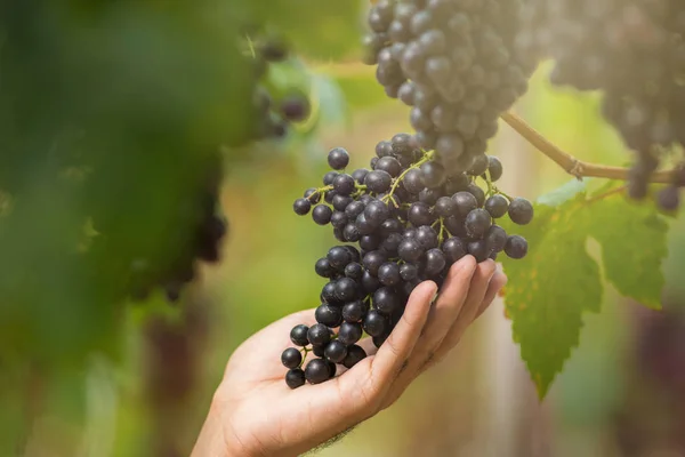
- What width must the gripper clear to close on the grape leaf seen at [577, 273]?
[A] 7.5 cm [B] 10.9 cm
- B
- Which of the grape leaf seen at [577, 273] or the bunch of grapes seen at [393, 243] is the shorter distance from the camera?
[A] the grape leaf [B] the bunch of grapes
- B
